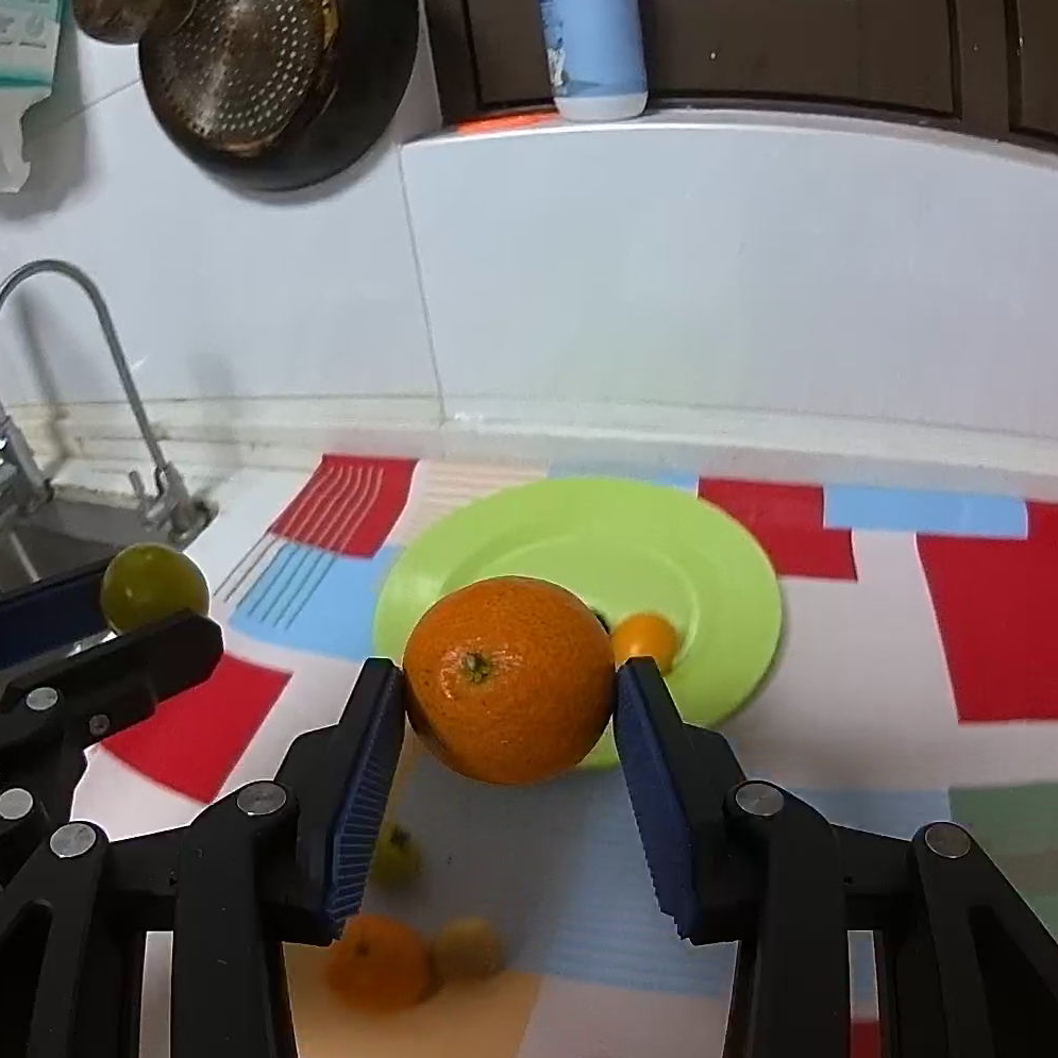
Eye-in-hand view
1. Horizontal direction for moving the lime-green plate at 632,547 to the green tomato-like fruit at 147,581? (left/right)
left
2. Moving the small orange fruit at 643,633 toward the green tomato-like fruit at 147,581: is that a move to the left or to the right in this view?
left
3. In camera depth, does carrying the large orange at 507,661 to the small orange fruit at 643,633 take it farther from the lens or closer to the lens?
farther
